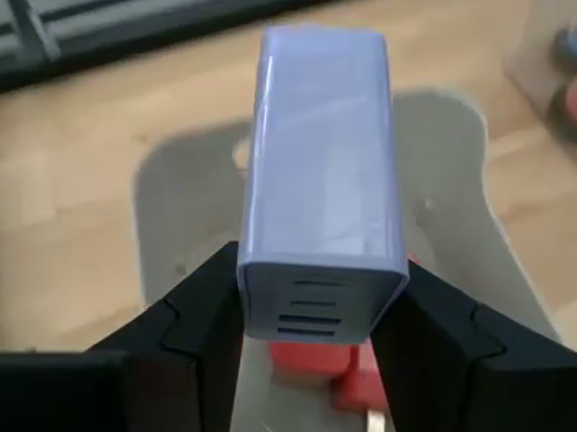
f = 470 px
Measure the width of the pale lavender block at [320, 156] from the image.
around 2.5 centimeters
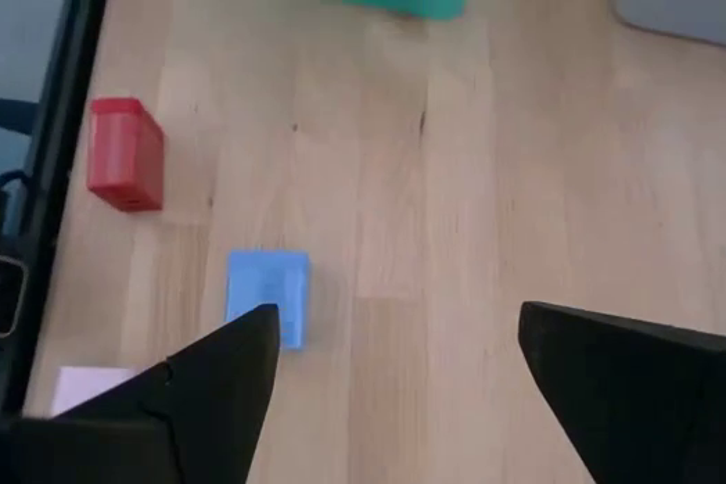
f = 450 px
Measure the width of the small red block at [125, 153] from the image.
around 4.7 centimeters
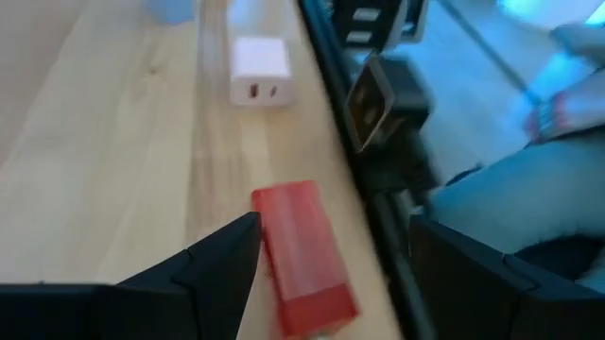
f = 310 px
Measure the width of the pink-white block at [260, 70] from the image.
around 3.9 centimeters
